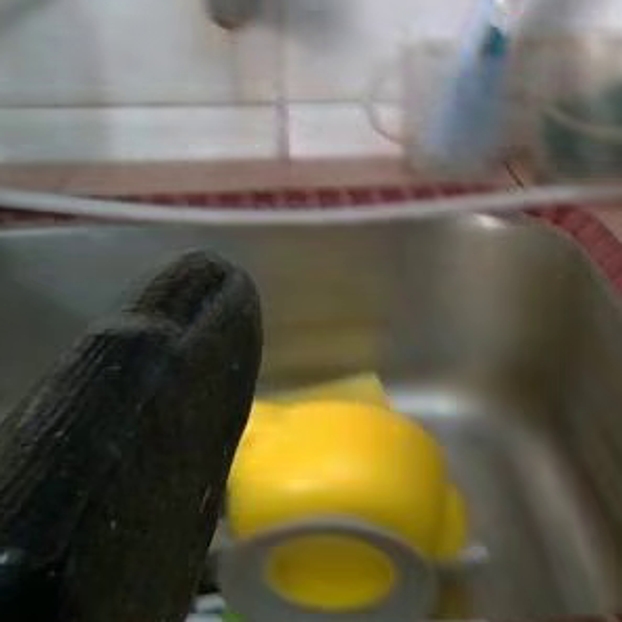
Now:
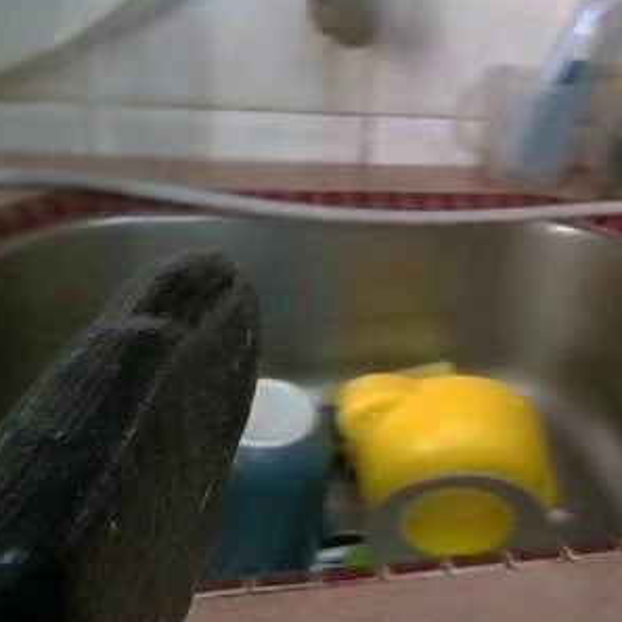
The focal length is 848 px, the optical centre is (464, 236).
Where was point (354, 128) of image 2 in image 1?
[266, 120]
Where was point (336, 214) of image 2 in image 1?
[226, 217]
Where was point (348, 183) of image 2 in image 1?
[252, 181]
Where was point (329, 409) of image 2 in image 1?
hidden
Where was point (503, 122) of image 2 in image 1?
[420, 104]
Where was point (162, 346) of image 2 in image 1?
on the gripper
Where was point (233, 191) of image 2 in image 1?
[117, 197]
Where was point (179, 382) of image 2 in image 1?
on the gripper
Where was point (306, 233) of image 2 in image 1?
[197, 240]
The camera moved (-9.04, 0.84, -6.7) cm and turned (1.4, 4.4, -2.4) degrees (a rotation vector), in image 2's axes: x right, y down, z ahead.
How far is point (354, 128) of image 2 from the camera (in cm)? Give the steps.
Match in image 1: (266, 120)
Lens distortion: small
Without the rotation = (266, 120) rotated by (-1.4, -4.4, 2.4) degrees = (201, 129)
Shift in x = 201 − 354 = -153 px
Pixels from centre = 201 − 464 = -263 px
Depth = (focal length × move right − pixels from centre × move ahead) ÷ shift = (848 × (-9.04) − (-263) × (-6.7)) ÷ (-153) = (-7665.92 − 1762.1) ÷ (-153) = -9428.02 ÷ (-153) = 61.6 cm
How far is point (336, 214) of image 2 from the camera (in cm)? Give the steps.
Match in image 1: (226, 217)
Lens distortion: small
Without the rotation = (226, 217) rotated by (-1.4, -4.4, 2.4) degrees = (155, 226)
Shift in x = 155 − 336 = -181 px
Pixels from centre = 155 − 464 = -309 px
Depth = (focal length × move right − pixels from centre × move ahead) ÷ shift = (848 × (-9.04) − (-309) × (-6.7)) ÷ (-181) = (-7665.92 − 2070.3) ÷ (-181) = -9736.22 ÷ (-181) = 53.8 cm
